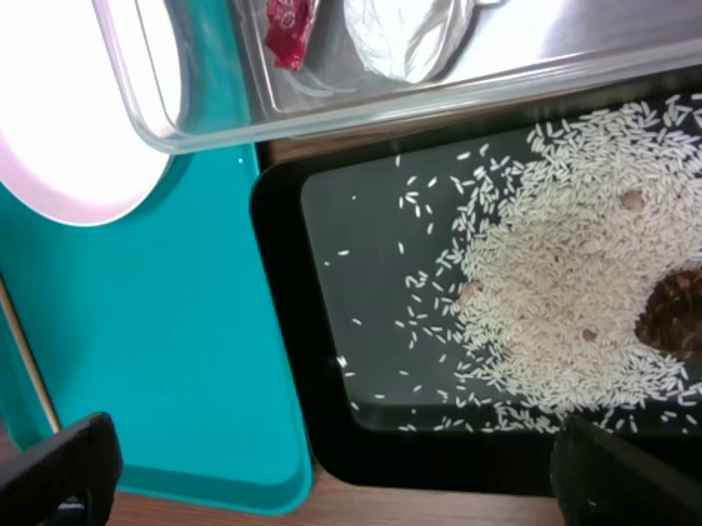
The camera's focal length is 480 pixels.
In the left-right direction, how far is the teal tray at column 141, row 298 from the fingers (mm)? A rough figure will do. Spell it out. Left one hundred forty-one millimetres.
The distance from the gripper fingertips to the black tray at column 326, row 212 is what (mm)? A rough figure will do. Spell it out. One hundred ninety-three millimetres.
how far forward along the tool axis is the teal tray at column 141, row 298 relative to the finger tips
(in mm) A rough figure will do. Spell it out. Two hundred thirty-three millimetres.
